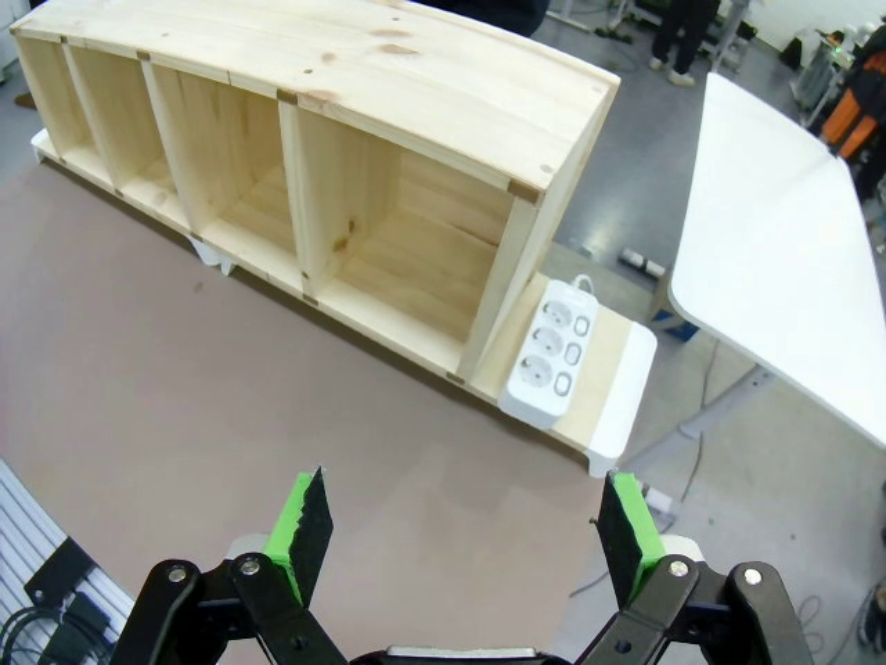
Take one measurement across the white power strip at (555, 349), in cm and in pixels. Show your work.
Physical size ≈ 7.0 cm
Opposite edges: (526, 337), (583, 361)
Apparent size = √((583 - 526)² + (361 - 337)²) = 62 px
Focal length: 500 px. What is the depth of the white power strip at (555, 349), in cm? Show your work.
Distance = focal length × physical size / apparent size = 500 × 7.0 / 62 = 56.5 cm
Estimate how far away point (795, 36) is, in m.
3.72
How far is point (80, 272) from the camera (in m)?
0.61
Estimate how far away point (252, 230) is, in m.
0.59
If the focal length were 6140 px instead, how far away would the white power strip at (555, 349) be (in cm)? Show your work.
Distance = focal length × physical size / apparent size = 6140 × 7.0 / 62 = 693.2 cm
